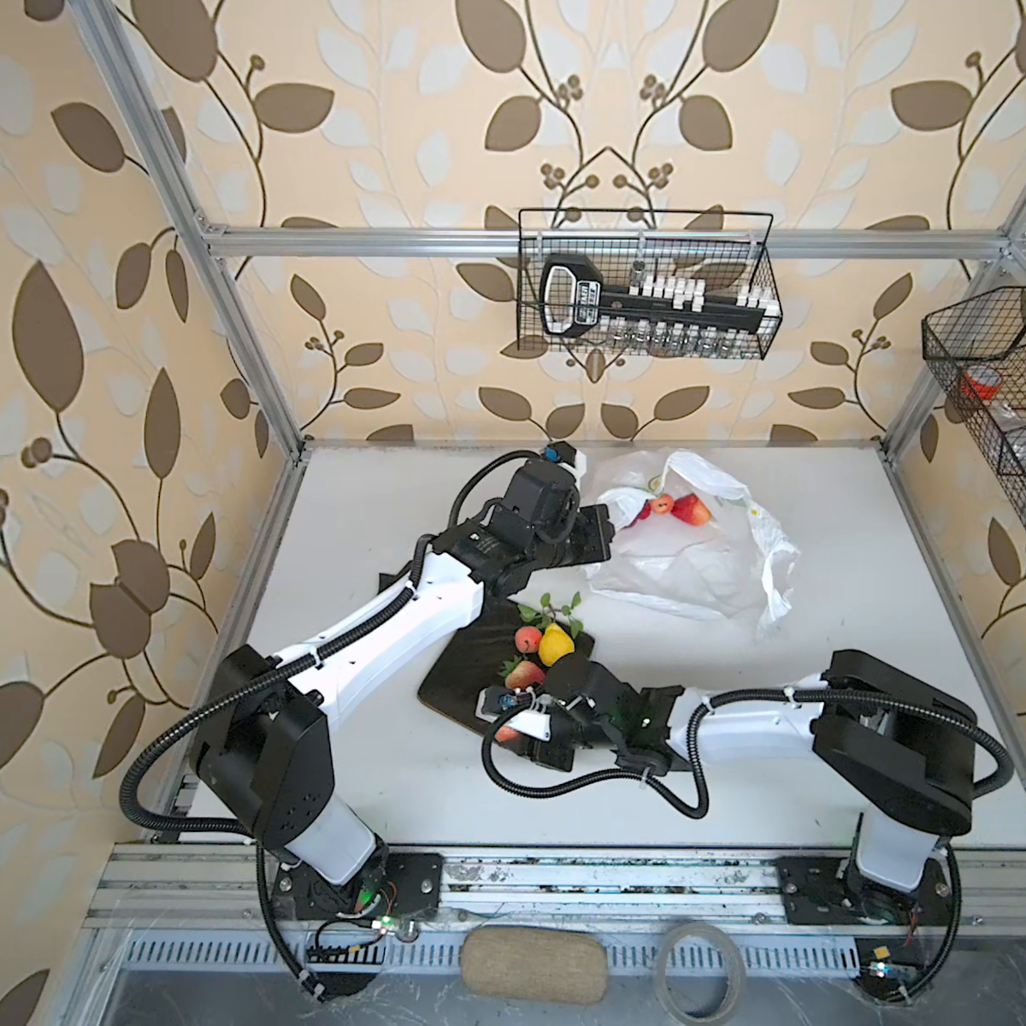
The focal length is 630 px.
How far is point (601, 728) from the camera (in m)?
0.666
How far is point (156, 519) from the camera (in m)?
0.869
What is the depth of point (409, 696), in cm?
90.4
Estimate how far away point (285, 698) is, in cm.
46.9
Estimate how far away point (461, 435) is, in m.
1.262
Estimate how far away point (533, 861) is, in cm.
78.1
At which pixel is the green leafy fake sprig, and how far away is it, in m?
(544, 616), 0.967 m
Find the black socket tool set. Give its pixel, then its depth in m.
(667, 311), 0.847 m
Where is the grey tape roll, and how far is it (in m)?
(662, 953), 0.707 m
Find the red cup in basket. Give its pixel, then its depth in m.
(981, 381), 0.893 m
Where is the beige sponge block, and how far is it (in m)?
(534, 955), 0.681 m
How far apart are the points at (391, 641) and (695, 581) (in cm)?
63.5
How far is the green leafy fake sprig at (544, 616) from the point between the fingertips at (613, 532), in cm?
22.1
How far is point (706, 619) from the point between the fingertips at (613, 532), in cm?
19.1
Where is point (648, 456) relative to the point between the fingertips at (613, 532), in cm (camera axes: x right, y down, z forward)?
7.1, -11.3, 17.1
